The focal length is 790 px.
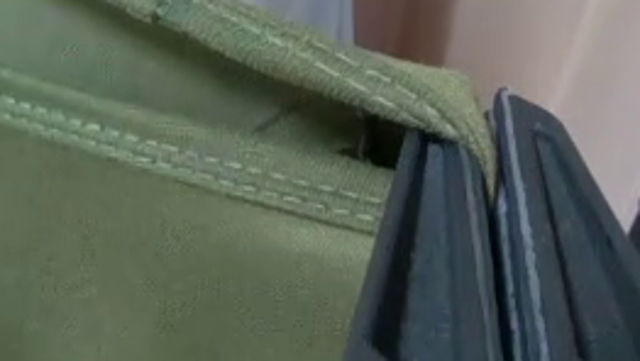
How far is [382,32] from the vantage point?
72.6 cm

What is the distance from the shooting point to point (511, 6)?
2.136 feet

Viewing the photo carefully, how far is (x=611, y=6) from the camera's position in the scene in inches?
24.13

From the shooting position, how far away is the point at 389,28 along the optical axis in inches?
28.35

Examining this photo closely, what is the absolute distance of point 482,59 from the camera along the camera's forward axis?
2.274 ft
